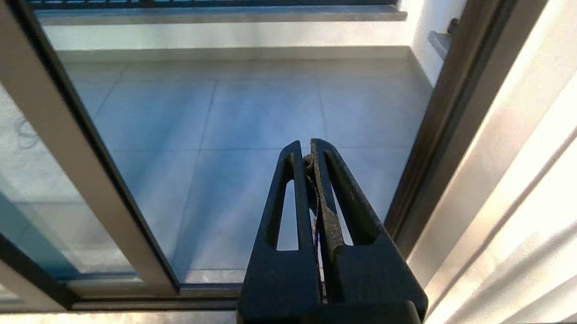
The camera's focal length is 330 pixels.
Measured from the camera, the bottom track at pixel <199, 294> is 3.5 feet away.
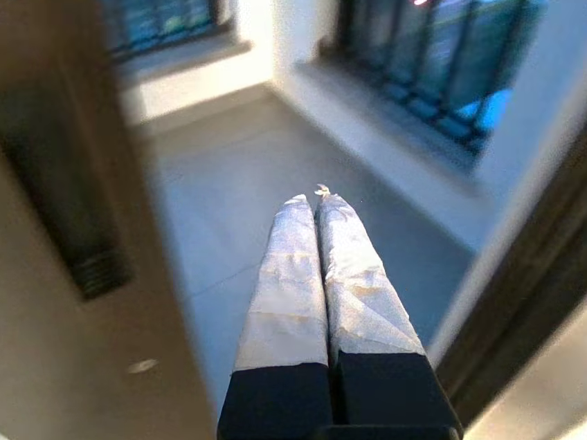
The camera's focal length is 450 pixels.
Measured from the camera, the surface at <210, 23> is 6.4 feet away.
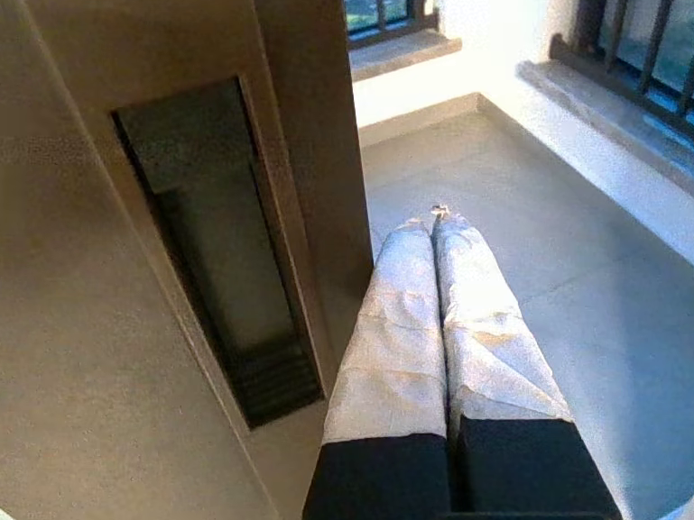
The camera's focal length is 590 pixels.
Measured from the camera, the surface at <574, 364> is 4.4 feet away.
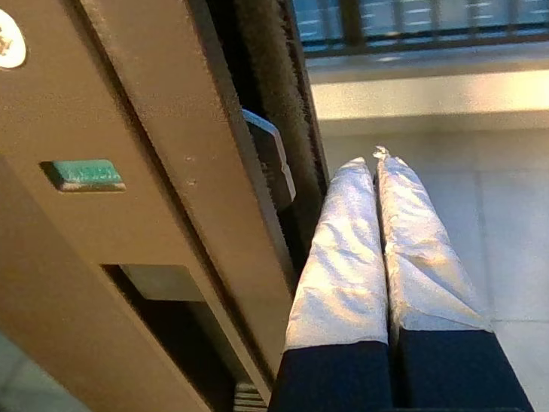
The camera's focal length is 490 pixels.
Measured from the camera, the surface at <490, 65> is 5.1 feet away.
